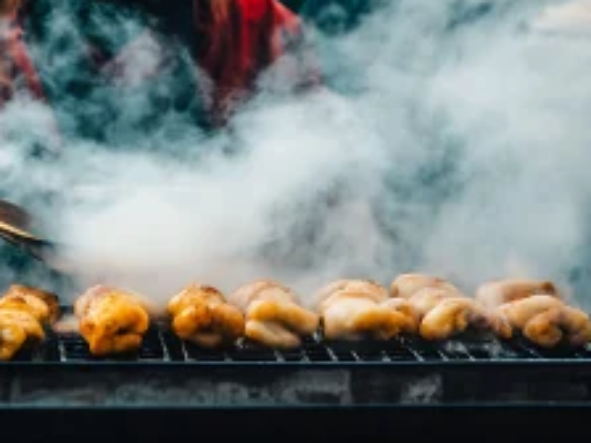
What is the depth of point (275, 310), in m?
3.238
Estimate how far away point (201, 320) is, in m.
3.213
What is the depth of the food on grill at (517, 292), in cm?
355.3
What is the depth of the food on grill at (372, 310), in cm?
324.4
